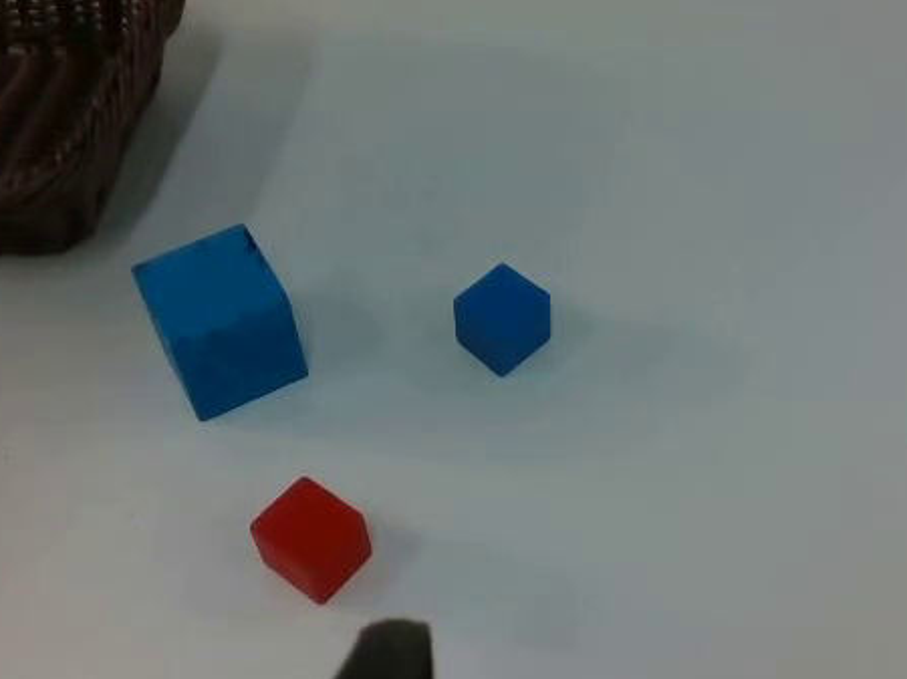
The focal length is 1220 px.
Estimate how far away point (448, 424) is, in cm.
49.3
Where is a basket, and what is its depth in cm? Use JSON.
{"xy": [5, 43], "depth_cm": 65.4}
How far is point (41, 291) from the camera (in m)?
0.556
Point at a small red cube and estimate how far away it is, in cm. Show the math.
Location: (309, 536)
Edges: (276, 502), (350, 576)
Span in pixels = √((350 − 276)² + (576 − 502)²) = 105 px
Physical span ≈ 3.8 cm
Depth = focal length × physical span ÷ span in pixels = 1220 × 3.8 ÷ 105 = 44.2 cm
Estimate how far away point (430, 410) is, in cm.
49.8
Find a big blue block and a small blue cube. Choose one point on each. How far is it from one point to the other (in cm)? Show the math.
Big blue block: at (214, 297), depth ≈ 47.6 cm
Small blue cube: at (500, 311), depth ≈ 49.4 cm
Gap in the image plane ≈ 11.1 cm
Depth gap = 49.4 − 47.6 = 1.8 cm
Straight-line distance = √(gap in the image plane² + depth gap²) = √(11.1² + 1.8²) = 11.2 cm
